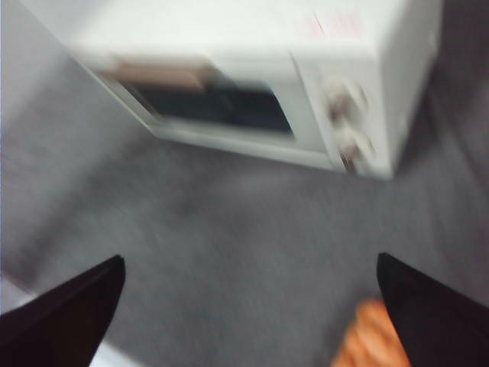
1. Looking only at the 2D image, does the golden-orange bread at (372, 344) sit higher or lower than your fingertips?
Lower.
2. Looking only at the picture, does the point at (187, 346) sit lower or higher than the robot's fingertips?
Lower.
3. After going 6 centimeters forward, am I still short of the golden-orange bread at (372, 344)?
Yes.
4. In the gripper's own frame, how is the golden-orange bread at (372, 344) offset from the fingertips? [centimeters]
Right by 10.2 centimeters / down by 16.2 centimeters / forward by 11.9 centimeters.
